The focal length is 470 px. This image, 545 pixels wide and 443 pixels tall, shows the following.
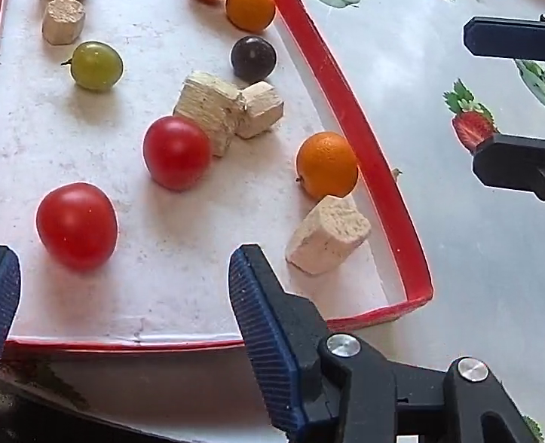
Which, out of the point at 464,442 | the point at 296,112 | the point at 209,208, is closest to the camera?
the point at 464,442

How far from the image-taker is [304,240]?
210mm

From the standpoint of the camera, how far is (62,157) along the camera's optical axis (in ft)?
0.648

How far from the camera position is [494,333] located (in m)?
0.255

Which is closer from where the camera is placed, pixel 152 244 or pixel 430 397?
pixel 430 397

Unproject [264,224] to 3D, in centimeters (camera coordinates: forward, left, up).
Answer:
(22.6, 0.4, -0.2)

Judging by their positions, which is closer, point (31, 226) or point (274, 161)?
point (31, 226)

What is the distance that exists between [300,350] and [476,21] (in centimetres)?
18.0

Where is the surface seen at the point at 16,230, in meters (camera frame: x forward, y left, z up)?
(0.171, 0.104, -0.006)

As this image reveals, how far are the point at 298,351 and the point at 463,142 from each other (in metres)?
0.298

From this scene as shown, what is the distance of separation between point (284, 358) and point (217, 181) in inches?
6.02

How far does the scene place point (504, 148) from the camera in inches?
5.41

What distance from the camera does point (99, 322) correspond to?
0.170m

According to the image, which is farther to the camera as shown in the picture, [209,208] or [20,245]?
[209,208]

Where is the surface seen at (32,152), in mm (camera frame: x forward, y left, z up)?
(191, 110, 30)

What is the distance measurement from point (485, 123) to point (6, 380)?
378 mm

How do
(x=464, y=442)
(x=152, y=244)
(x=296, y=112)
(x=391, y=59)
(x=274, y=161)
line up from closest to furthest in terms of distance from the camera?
(x=464, y=442) < (x=152, y=244) < (x=274, y=161) < (x=296, y=112) < (x=391, y=59)

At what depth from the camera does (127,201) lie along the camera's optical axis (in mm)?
201

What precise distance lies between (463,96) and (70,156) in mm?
323

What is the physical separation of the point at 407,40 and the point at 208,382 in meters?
0.337

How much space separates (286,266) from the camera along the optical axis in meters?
0.220

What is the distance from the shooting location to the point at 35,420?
0.142 metres

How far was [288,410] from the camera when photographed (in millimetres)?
80
